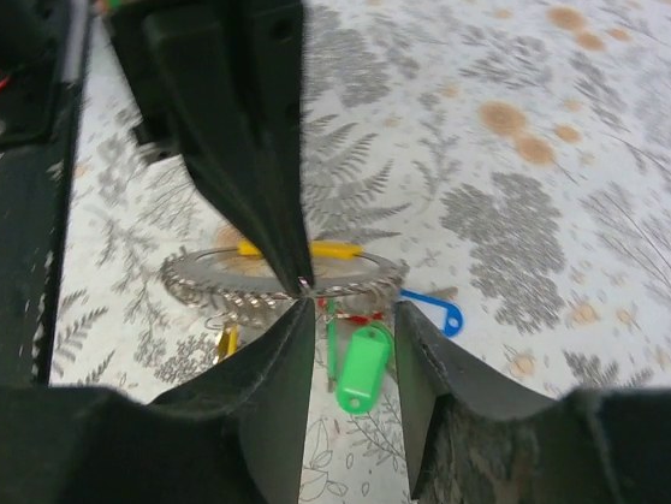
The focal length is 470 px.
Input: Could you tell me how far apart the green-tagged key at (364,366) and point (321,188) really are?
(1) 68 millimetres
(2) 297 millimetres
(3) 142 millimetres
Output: (3)
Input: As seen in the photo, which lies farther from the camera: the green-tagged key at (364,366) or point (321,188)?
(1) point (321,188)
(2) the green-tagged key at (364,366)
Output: (1)
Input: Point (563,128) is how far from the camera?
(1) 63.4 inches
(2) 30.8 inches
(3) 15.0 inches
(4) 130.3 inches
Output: (3)
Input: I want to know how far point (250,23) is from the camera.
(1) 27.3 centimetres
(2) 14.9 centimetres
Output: (2)
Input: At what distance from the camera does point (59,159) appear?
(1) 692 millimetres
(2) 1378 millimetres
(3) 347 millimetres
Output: (3)
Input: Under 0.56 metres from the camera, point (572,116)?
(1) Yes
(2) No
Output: (1)
